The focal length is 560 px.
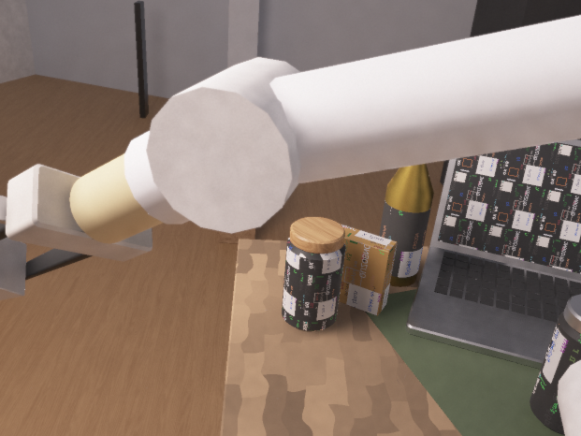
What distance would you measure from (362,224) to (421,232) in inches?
68.22

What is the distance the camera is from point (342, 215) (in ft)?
8.110

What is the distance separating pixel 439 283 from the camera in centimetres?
70.6

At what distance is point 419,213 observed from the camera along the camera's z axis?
0.669 m

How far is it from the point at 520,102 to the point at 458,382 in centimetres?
38.0

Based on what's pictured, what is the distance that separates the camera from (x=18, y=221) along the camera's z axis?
1.215 ft

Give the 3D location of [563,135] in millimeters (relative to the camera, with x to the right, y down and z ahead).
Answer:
(140, -42, 276)

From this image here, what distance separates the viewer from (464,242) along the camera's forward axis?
0.781 m

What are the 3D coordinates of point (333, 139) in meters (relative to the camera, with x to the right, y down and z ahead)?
(0.023, -0.041, 0.293)

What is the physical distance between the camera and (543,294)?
69.8 centimetres

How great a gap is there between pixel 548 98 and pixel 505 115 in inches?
0.83

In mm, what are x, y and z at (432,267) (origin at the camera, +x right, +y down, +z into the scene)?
(193, 66, 743)

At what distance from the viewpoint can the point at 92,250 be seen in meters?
0.414

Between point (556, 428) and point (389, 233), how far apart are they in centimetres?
28.6

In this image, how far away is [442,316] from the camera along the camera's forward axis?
643 millimetres

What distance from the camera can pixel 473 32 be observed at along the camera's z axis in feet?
8.280
